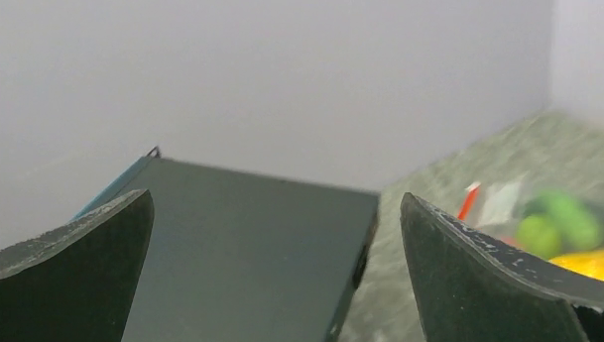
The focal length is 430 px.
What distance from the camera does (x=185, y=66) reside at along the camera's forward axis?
0.623m

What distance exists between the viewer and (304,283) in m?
0.337

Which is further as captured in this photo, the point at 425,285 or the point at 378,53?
the point at 378,53

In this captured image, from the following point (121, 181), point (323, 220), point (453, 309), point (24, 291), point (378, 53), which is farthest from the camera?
point (378, 53)

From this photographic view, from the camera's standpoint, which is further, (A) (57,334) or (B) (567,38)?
(B) (567,38)

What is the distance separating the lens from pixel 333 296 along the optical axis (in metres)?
0.324

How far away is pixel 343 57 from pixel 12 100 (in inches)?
19.41

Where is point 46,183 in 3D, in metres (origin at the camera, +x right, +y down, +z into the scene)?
(-0.380, 0.019, 0.625)

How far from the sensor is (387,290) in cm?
67.2

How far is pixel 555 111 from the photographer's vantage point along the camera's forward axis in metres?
0.933

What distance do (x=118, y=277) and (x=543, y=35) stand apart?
0.967 meters

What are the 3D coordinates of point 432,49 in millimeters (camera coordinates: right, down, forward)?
(238, -222, 773)

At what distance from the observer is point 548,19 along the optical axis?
2.776ft

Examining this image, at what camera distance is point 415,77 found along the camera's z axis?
2.583 ft

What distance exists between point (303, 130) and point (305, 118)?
0.072 feet

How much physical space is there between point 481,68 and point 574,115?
9.77 inches

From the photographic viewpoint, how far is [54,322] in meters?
0.089

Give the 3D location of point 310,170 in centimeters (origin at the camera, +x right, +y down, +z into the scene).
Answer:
(1.6, -0.2, 79.5)

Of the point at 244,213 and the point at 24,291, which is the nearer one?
the point at 24,291

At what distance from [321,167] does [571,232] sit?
40.3cm

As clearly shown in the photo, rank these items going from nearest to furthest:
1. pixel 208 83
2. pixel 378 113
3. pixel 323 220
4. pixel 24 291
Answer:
pixel 24 291 < pixel 323 220 < pixel 208 83 < pixel 378 113

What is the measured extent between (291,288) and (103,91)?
16.90 inches

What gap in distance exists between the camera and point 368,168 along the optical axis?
0.844 metres
